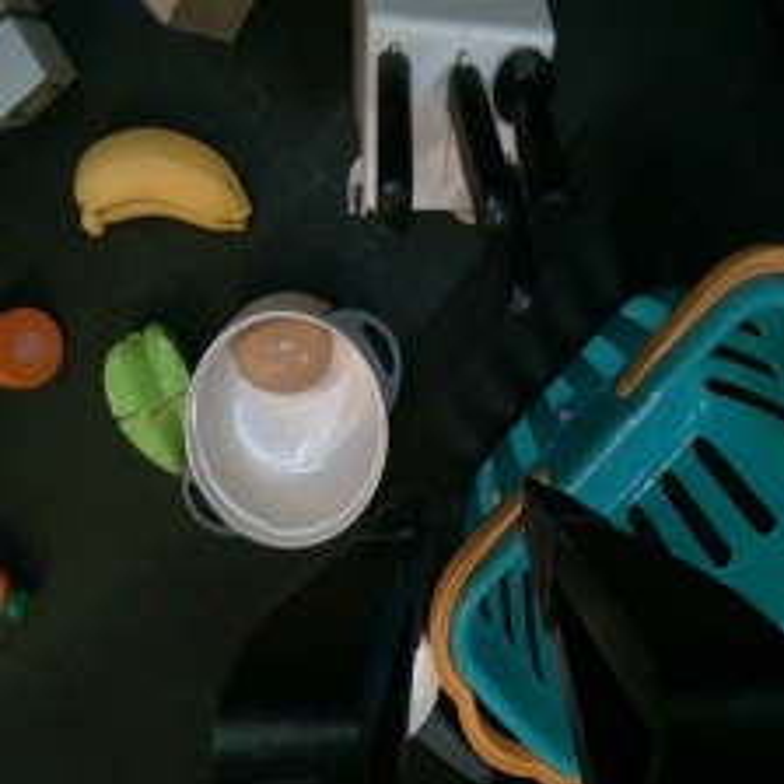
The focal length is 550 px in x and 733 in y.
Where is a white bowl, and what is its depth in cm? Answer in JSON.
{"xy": [292, 432], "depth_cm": 37.9}
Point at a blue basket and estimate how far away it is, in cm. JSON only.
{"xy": [719, 474], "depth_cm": 39.9}
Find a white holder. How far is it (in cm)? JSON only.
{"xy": [428, 82], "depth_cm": 20.2}
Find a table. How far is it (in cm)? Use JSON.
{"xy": [106, 600], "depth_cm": 40.2}
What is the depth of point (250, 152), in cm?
31.7
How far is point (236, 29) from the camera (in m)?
0.282
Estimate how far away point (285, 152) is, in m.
0.320
